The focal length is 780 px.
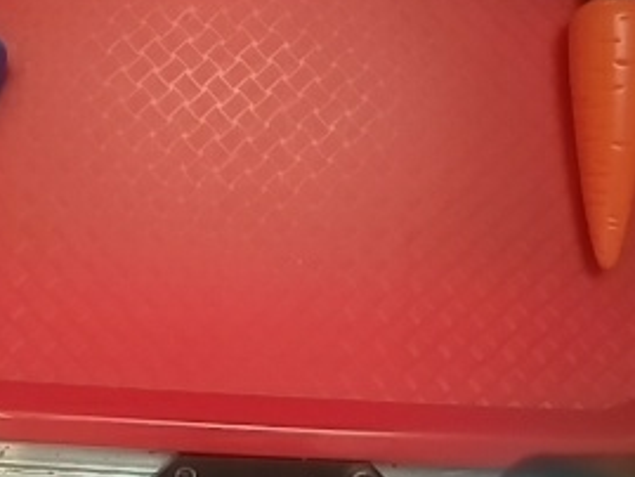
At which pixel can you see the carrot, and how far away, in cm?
(612, 112), 29.9 cm

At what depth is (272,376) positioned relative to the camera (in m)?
0.291

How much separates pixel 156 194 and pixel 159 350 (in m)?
0.058

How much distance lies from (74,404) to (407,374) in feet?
0.405

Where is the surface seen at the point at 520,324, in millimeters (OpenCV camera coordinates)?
(76, 32, 310)

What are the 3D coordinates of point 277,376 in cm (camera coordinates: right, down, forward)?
(-1.4, 5.1, 29.1)

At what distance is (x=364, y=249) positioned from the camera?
0.301m

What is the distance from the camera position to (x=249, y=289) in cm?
29.1

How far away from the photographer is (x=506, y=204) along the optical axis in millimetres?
312

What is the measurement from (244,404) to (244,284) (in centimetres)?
4.4

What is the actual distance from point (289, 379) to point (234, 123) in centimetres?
9.8

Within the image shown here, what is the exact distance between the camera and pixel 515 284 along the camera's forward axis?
310 millimetres

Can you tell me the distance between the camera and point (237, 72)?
0.972 ft

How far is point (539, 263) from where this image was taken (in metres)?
0.312

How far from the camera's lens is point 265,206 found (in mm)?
295
